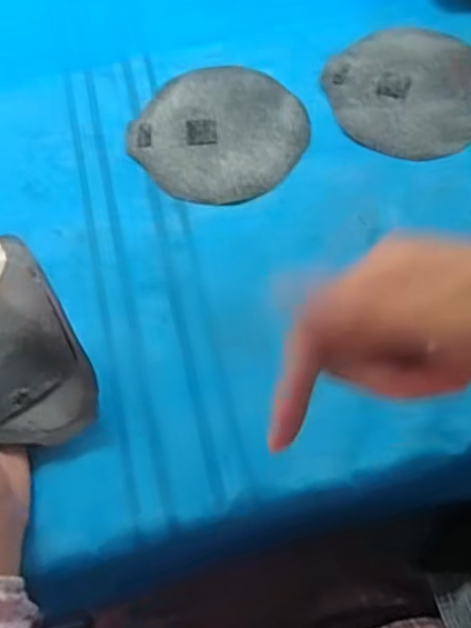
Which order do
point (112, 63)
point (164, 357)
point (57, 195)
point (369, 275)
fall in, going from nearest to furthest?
1. point (369, 275)
2. point (164, 357)
3. point (57, 195)
4. point (112, 63)

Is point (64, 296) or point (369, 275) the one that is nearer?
point (369, 275)

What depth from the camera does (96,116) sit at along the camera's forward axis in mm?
582

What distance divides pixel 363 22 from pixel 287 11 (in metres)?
0.078

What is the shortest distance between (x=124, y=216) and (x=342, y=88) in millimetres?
228

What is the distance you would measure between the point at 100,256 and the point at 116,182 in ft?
0.233

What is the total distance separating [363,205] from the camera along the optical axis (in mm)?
517

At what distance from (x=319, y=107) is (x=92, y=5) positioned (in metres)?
0.267

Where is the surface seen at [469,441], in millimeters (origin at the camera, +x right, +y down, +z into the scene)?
(160, 87, 431)

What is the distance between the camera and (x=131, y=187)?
549 millimetres

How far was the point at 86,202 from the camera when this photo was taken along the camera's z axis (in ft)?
1.796

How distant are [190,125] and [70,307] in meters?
0.194

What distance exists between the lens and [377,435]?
44.6 cm

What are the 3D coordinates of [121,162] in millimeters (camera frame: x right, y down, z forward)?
(-98, -131, 559)

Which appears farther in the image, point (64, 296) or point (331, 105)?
point (331, 105)

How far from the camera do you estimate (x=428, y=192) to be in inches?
20.33

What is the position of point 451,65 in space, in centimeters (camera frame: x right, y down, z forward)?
(19.7, -22.8, 56.0)

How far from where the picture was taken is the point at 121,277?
1.694ft

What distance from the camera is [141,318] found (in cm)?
50.2

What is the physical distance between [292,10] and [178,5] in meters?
0.117

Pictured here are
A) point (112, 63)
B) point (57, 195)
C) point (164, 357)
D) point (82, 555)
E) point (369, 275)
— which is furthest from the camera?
point (112, 63)

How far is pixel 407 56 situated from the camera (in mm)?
572
